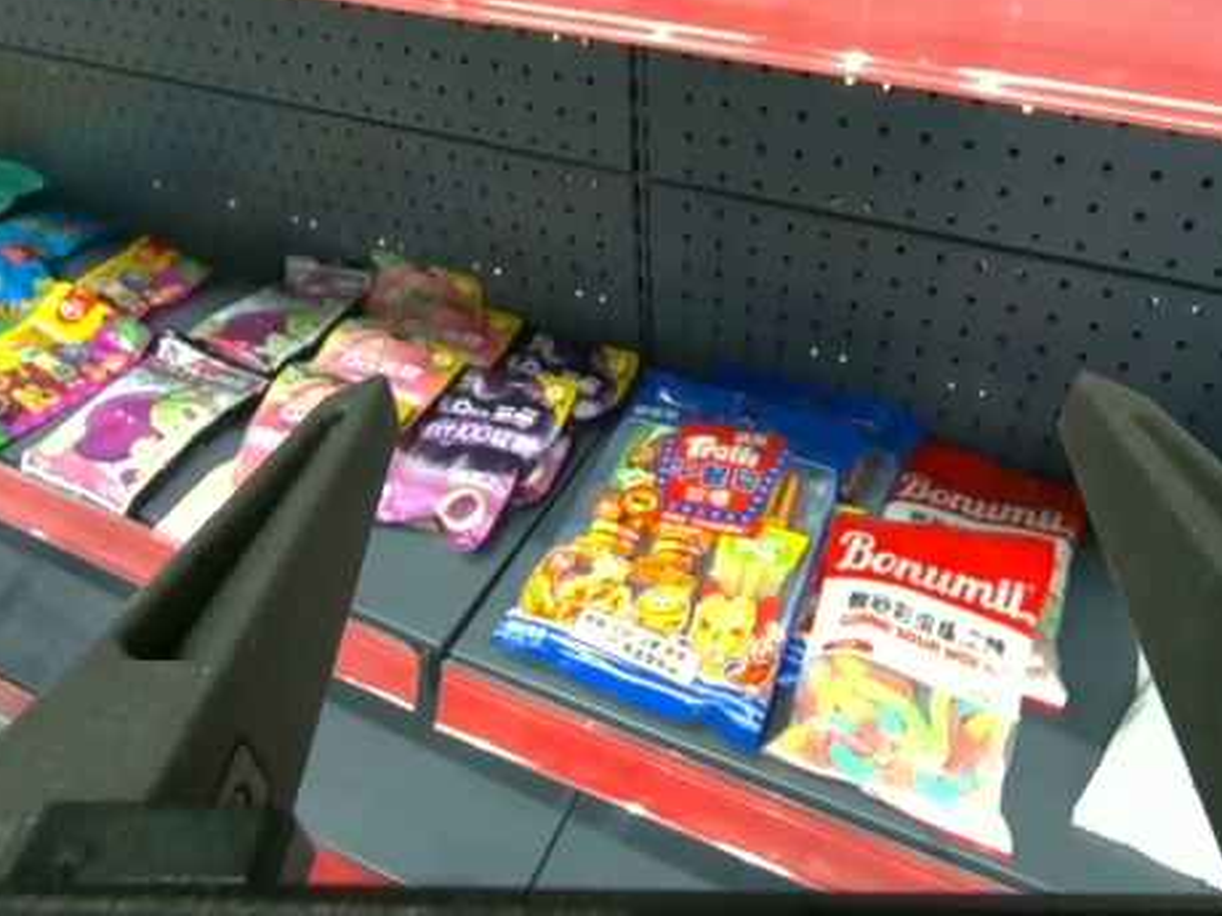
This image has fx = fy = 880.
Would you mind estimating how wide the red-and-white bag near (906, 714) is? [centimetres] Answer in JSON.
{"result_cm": 11}
